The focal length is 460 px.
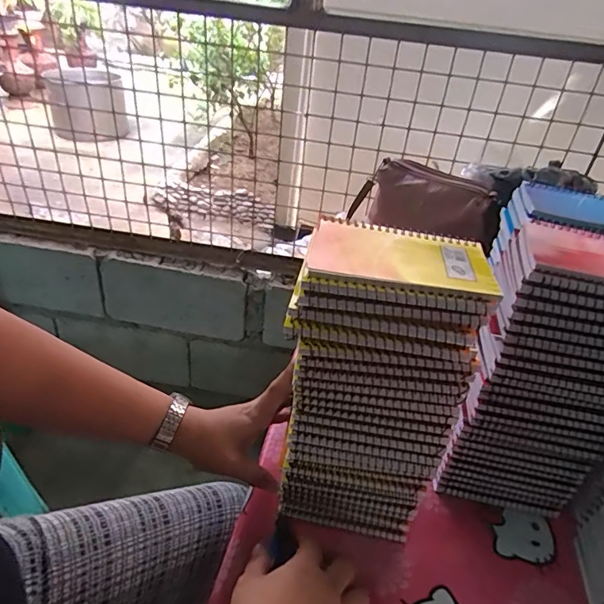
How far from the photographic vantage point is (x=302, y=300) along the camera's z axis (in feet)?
1.044

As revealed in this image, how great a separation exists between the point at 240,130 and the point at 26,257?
67.8cm

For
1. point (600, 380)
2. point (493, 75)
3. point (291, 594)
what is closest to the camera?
point (291, 594)

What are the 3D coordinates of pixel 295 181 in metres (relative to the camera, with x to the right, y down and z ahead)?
(-0.016, -0.284, 1.080)

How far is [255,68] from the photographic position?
94.0 centimetres

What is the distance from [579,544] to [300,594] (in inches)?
12.68

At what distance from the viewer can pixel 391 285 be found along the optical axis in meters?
0.310

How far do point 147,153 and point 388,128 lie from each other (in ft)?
1.809

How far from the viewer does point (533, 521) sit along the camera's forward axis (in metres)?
0.490

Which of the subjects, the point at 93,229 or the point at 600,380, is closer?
the point at 600,380

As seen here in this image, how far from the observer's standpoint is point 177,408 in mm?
455

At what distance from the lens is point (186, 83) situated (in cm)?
97.8

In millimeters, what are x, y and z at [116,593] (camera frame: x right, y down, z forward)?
(-189, 298, 467)

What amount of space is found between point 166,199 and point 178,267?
178 mm

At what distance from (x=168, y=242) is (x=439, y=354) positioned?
1.024m

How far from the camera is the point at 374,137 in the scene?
0.993 metres

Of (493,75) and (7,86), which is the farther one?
(7,86)

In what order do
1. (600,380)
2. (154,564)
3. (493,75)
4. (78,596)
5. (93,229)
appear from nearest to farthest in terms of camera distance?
(600,380) < (78,596) < (154,564) < (493,75) < (93,229)

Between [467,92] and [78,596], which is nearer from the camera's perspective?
[78,596]

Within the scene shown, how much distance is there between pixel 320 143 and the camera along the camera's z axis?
1.024 metres

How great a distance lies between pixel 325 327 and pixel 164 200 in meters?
0.926

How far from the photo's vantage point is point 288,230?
3.785ft

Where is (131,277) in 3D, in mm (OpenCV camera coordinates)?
(-455, -67, 1222)
